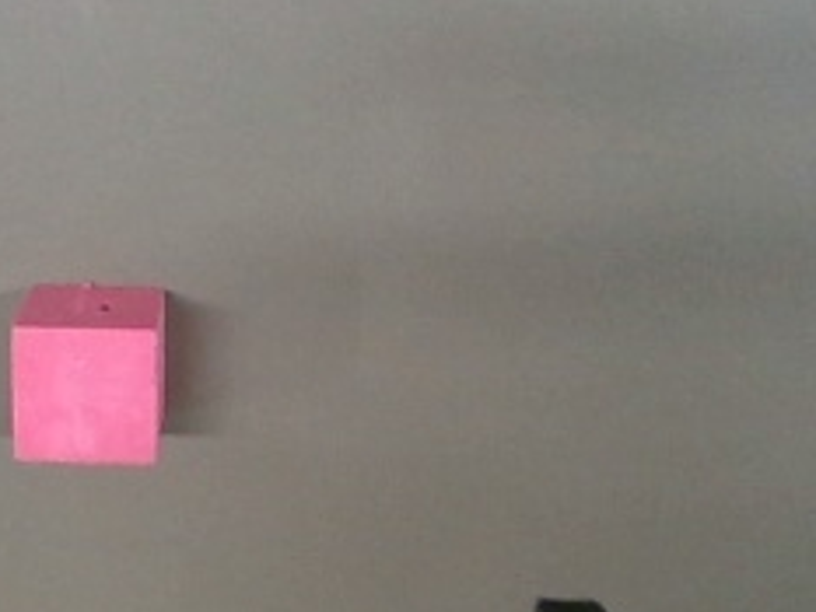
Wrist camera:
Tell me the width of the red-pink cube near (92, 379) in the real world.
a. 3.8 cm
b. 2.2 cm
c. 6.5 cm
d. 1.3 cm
c. 6.5 cm
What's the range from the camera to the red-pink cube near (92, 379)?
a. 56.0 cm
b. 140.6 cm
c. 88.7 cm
a. 56.0 cm
